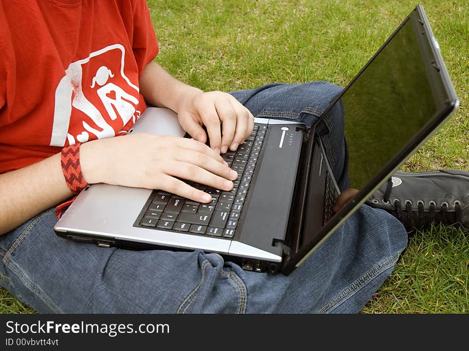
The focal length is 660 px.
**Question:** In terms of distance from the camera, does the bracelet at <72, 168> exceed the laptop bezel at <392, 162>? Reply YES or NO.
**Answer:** YES

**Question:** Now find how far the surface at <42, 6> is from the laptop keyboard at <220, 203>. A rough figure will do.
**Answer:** About 307 millimetres, straight-line.

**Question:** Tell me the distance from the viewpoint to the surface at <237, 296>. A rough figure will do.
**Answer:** It's 726 millimetres away.

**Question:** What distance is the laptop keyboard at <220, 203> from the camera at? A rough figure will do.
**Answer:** Estimated at 778 millimetres.

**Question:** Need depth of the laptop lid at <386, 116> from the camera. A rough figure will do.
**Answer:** I'd estimate 747 millimetres.

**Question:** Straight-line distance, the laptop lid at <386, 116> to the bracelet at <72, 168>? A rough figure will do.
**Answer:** Estimated: 372 millimetres.

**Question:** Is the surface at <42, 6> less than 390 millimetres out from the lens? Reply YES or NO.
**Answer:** NO

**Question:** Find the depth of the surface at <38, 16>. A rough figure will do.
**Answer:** The camera is 750 millimetres from the surface at <38, 16>.

